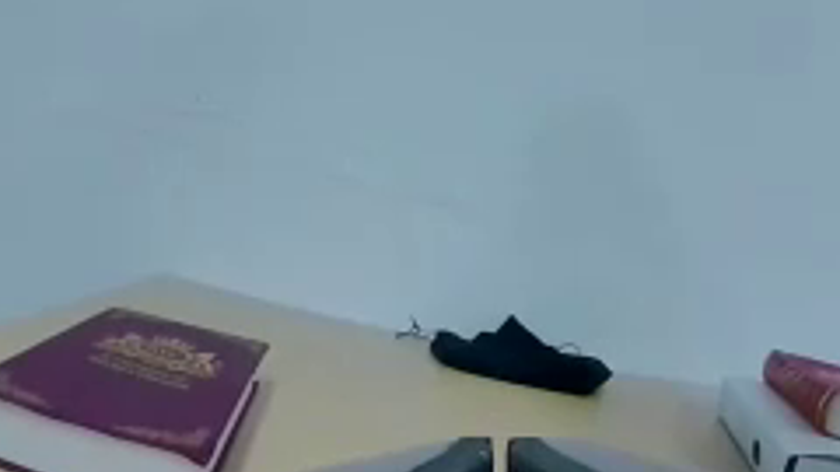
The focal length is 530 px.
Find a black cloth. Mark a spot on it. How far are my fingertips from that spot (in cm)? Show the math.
Where the fingertips would meet: pixel (524, 425), depth ≈ 11.0 cm
Black cloth: pixel (512, 354), depth ≈ 73.7 cm
Forward = object depth - fingertip depth = 73.7 - 11.0 = 62.7 cm
Right of the fingertips ≈ 2.7 cm
Down from the fingertips ≈ 19.4 cm
Distance = √(forward² + right² + down²) = √(62.7² + 2.7² + 19.4²) = 65.7 cm
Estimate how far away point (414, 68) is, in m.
0.823
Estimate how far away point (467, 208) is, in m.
0.830
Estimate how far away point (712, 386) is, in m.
0.875
